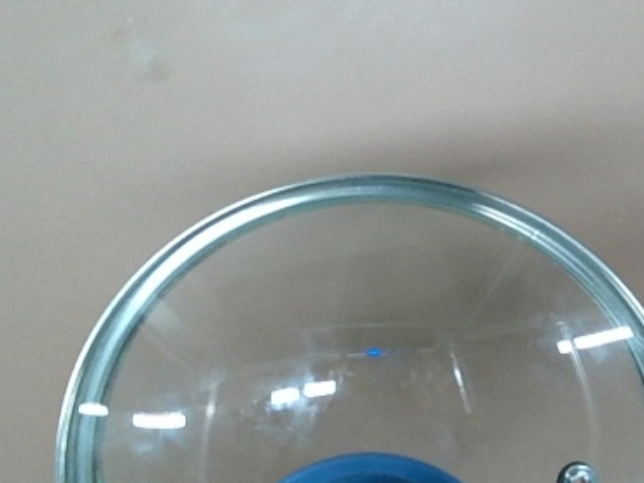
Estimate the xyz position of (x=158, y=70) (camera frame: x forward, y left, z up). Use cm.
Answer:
(36.2, 8.0, 8.5)

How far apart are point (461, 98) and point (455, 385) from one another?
5.78 inches

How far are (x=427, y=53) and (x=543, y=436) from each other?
20.3 centimetres

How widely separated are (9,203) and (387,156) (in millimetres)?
205

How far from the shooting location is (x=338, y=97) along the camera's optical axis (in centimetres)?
35.4

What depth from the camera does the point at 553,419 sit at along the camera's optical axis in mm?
328

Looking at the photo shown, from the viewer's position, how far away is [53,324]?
408 mm

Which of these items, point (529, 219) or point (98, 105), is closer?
point (529, 219)

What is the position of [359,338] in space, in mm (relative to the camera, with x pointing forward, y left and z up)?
(332, -19, -48)

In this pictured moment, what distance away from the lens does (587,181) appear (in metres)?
0.348

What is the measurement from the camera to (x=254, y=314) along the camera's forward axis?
12.67 inches

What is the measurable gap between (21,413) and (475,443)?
0.273m

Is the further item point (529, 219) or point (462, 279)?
point (462, 279)

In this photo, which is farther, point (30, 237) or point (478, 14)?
point (30, 237)

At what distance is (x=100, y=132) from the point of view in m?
0.374

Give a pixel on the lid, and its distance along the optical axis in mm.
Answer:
[377, 371], 332 mm

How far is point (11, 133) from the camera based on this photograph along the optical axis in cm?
38.1

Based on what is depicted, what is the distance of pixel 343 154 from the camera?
0.362m
